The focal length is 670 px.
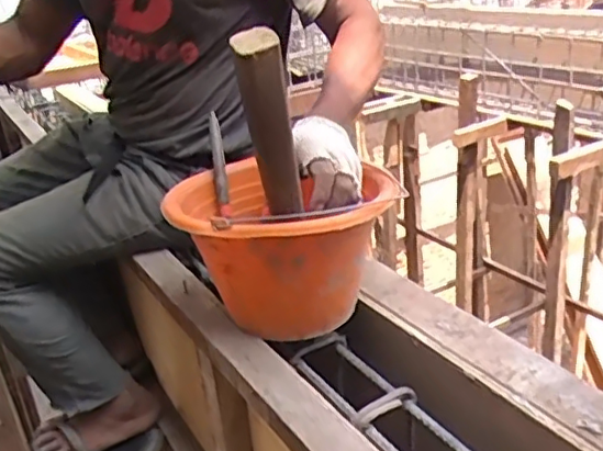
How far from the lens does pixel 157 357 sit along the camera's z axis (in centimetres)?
124.7

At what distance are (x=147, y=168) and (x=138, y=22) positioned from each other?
232mm

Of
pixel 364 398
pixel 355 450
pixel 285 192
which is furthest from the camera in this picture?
pixel 364 398

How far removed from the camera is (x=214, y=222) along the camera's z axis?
67.2 centimetres

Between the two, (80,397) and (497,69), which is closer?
(80,397)

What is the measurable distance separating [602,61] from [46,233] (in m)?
1.98

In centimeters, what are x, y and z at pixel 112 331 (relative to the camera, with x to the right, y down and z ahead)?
(-34.9, 19.7, 122.6)

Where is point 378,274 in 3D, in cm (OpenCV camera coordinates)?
(9.5, 6.1, 83.3)

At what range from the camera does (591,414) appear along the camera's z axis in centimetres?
59.9

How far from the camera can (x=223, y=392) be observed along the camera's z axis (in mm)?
828

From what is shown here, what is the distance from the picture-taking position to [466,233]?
9.272ft

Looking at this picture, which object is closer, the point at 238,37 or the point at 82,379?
the point at 238,37

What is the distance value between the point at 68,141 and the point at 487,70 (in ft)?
6.32

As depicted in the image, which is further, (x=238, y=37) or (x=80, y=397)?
(x=80, y=397)

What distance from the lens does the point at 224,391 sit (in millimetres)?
828

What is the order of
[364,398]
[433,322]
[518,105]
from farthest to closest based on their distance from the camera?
[518,105], [364,398], [433,322]

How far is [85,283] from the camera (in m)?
1.09

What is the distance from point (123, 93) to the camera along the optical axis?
914 mm

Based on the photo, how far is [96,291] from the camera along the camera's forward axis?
1126 mm

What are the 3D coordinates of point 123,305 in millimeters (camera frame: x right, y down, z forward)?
(-320, 144, 1194)

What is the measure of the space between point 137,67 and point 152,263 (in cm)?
27.6

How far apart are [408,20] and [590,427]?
2481 mm

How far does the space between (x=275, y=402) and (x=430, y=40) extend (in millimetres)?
2334
